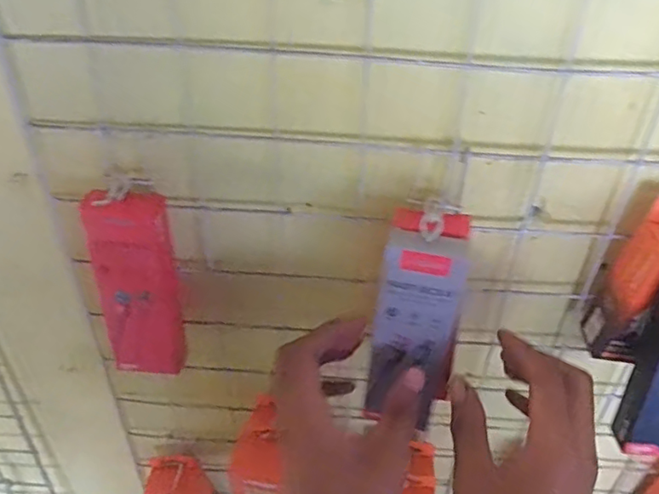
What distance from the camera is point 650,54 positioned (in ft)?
1.098

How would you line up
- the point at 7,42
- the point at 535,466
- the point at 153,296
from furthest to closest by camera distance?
the point at 153,296
the point at 7,42
the point at 535,466

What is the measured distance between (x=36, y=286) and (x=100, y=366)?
94 mm

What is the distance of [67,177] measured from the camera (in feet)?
1.351

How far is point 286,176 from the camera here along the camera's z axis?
1.318 ft

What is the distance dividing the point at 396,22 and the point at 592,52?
0.389 feet

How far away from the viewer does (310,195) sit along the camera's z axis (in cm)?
41.2

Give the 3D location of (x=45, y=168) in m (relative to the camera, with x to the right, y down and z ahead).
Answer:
(-0.203, -0.056, 0.410)

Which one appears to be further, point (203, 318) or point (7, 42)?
point (203, 318)

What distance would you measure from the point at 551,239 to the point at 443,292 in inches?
4.41

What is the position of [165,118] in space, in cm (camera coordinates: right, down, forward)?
(-10.7, -8.4, 37.3)

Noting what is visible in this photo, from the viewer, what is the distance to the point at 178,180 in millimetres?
412

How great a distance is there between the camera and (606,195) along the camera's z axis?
396mm

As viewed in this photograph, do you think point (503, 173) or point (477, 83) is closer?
point (477, 83)

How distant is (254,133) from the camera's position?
1.241 ft

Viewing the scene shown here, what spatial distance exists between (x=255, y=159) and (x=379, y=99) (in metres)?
0.097

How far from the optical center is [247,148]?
1.276 ft

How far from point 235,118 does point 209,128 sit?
0.063 ft

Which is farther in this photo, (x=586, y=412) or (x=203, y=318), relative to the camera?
(x=203, y=318)

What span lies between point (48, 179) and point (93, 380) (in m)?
0.266

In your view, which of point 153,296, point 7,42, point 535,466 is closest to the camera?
point 535,466

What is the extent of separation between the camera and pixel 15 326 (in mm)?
523

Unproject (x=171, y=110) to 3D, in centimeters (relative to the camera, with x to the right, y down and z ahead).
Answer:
(-10.2, -8.8, 36.9)
